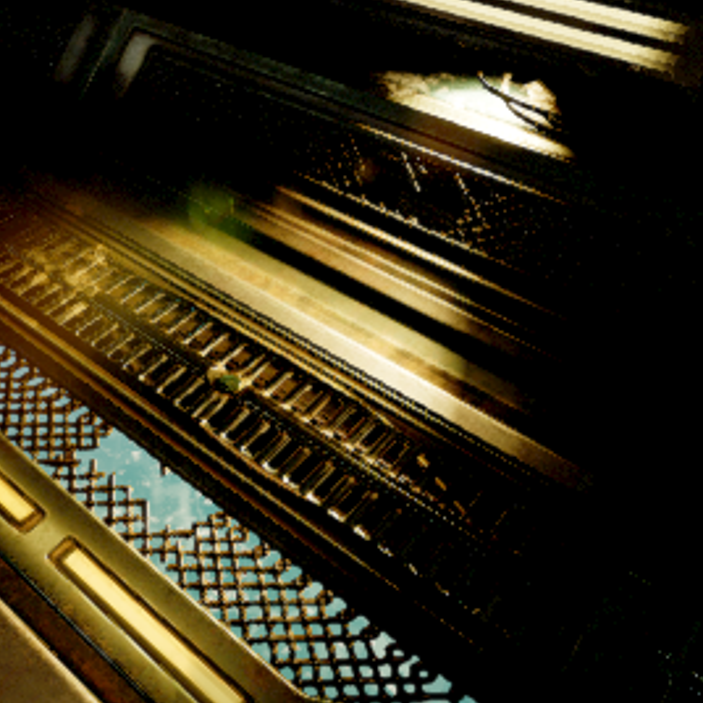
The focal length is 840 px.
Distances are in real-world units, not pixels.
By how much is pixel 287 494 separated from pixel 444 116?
1496 millimetres

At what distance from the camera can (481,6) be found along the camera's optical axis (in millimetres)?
3352

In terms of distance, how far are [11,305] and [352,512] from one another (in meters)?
1.42

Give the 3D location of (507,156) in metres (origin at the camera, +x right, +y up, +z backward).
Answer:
(0.56, 0.71, -2.91)

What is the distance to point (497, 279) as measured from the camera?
2895 mm

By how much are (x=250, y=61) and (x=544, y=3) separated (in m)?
1.25

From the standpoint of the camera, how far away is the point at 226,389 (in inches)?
105

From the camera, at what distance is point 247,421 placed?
262cm

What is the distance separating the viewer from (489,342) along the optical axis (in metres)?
2.84

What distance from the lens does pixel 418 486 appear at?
7.97 ft

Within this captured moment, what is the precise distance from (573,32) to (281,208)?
1356 millimetres

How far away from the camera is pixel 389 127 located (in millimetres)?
3124

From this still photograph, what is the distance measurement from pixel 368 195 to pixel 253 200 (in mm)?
2957

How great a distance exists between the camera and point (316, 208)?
3230mm

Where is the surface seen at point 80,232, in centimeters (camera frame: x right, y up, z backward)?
(-105, 48, -320)

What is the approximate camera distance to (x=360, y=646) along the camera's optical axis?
4722 mm

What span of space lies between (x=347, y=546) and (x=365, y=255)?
1.19 meters

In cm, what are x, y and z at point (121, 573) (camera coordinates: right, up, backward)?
(-57, -52, -222)
